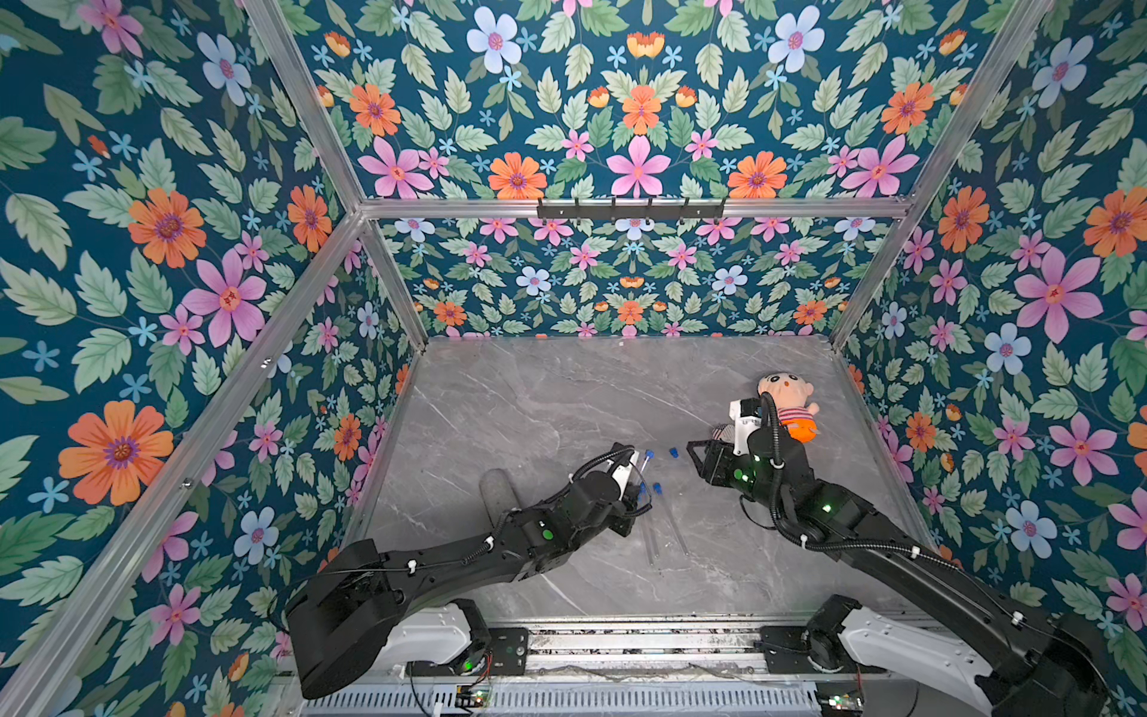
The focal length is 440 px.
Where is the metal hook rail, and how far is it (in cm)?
(577, 212), 94.2 cm
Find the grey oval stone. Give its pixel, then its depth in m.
(498, 493), 0.910 m
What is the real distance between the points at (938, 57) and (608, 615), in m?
1.144
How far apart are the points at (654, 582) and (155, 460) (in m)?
0.770
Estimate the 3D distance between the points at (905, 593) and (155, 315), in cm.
96.5
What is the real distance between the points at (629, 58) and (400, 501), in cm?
95.7
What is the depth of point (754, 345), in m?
1.226
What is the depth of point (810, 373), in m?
1.157
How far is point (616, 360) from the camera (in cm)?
118.2
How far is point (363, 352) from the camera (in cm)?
102.3
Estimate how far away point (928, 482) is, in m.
0.944
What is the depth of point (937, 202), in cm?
91.0
